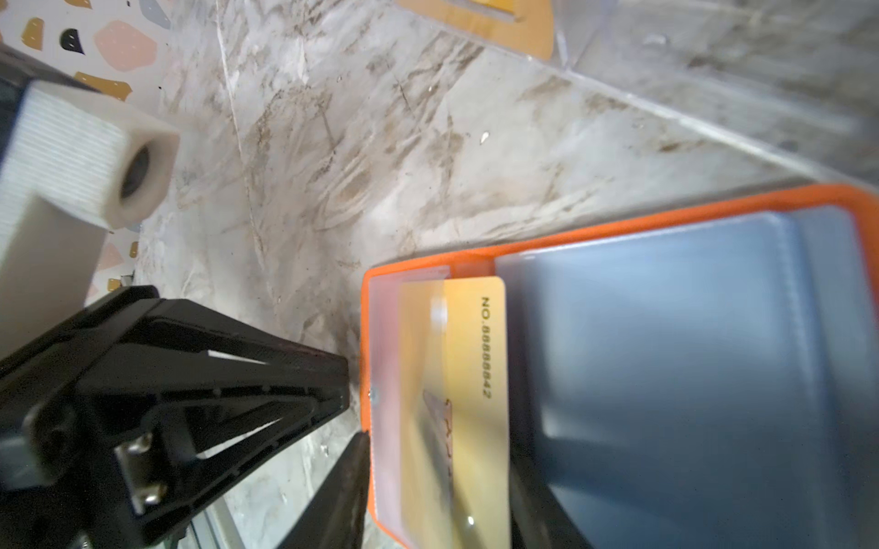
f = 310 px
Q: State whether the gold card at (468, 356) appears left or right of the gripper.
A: That's right.
